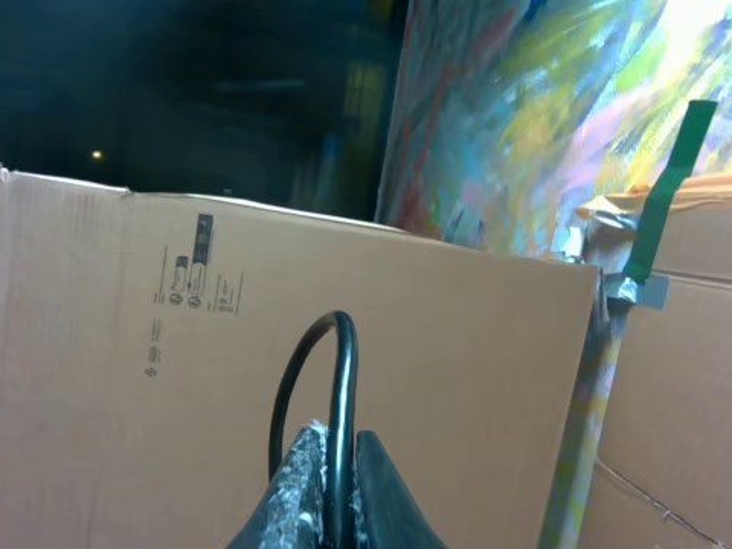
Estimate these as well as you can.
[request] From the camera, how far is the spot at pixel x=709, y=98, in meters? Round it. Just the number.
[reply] 0.66
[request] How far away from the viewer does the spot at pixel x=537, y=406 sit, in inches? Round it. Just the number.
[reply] 29
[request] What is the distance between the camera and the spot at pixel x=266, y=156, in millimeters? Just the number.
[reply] 2233
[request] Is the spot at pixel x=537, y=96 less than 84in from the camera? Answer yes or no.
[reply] Yes
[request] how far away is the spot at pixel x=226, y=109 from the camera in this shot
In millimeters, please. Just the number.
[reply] 2184
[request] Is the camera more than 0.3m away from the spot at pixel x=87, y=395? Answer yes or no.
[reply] Yes
